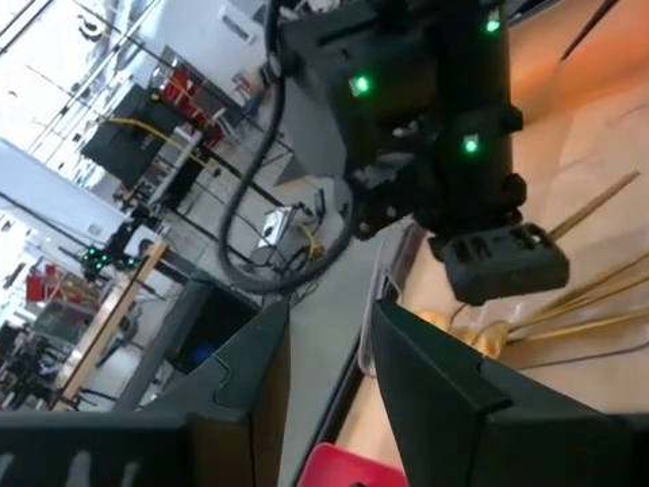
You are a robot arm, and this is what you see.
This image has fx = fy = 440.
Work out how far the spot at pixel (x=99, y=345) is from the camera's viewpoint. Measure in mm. 2229 millimeters
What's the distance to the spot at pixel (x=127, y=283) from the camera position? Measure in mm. 2446 millimeters
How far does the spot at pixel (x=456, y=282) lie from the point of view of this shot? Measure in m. 0.228 meters
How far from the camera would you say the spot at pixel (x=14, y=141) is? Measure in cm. 299.0 centimeters
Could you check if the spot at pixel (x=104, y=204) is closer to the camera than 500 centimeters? yes
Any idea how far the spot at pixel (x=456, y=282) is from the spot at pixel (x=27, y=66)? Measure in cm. 389.5 centimeters
